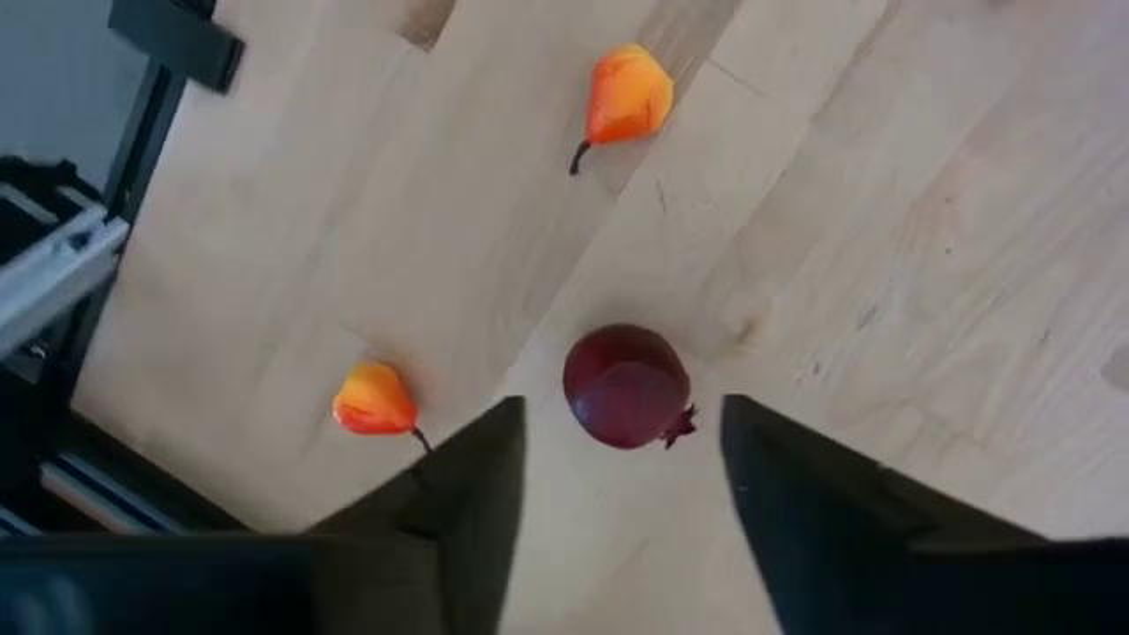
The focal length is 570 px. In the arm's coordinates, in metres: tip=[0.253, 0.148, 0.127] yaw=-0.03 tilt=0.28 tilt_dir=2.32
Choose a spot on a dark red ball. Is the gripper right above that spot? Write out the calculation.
Dark red ball: pixel (628, 383)
Spot straight below the gripper: (654, 315)
Offset right in the image ~ -0.006 m
Offset up in the image ~ -0.019 m
Image right, in the arm's axes = (cos(yaw), sin(yaw)) = (cos(-0.03), sin(-0.03)) = (1.000, -0.030)
Image up, in the arm's axes = (-sin(yaw), cos(yaw)) = (0.030, 1.000)
Move = offset right * image right + offset up * image up = -0.006 * (1.000, -0.030) + (-0.019) * (0.030, 1.000) = (-0.007, -0.019) m
Target = tip + move = (0.253, 0.148) + (-0.007, -0.019) = (0.246, 0.129) m
Length of the move = sqrt((-0.007)**2 + (-0.019)**2) = 0.02025 m
Lined up (within 0.02 m)? 0.02025 >= 0.02, so no
